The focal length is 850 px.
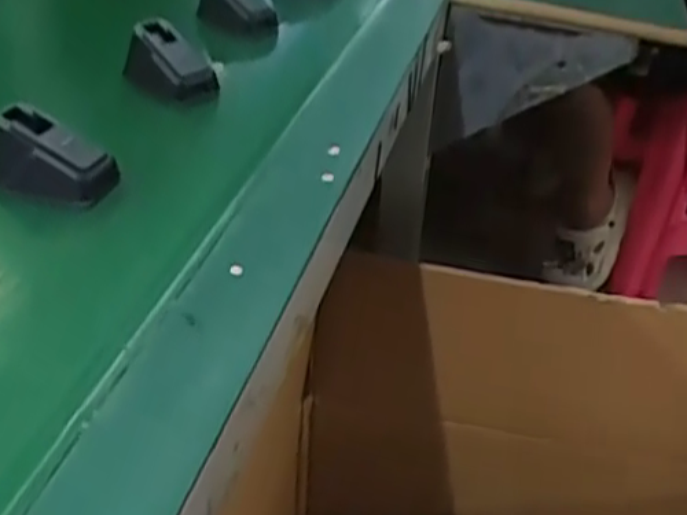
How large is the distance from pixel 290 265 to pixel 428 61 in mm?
473

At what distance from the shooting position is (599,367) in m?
0.734

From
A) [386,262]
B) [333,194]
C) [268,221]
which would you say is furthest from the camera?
[386,262]

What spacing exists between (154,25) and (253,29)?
0.487ft

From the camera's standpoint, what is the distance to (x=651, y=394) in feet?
2.430

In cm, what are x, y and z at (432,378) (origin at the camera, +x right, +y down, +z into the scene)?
(8.3, 11.3, 79.0)

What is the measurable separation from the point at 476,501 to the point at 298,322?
481mm

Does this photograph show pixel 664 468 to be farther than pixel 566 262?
No

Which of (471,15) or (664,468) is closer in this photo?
(664,468)

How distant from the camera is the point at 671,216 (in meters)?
1.422

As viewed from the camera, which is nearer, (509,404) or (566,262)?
(509,404)

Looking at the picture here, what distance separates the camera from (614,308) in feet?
2.245

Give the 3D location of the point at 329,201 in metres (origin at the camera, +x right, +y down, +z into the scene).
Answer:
(-0.009, -0.035, 0.530)

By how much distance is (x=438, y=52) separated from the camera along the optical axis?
884 millimetres

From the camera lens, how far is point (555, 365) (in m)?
0.749

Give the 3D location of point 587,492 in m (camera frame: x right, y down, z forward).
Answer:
(0.236, 0.228, 0.813)

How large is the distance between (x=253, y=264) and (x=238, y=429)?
0.338 ft

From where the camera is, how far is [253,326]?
41.2cm

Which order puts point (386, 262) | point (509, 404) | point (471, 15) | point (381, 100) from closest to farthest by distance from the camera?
point (381, 100)
point (386, 262)
point (509, 404)
point (471, 15)

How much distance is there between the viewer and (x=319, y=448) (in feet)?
2.808

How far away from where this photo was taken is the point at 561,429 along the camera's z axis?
0.788m

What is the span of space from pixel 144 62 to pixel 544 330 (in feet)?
1.283

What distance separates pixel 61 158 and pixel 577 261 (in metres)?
1.250
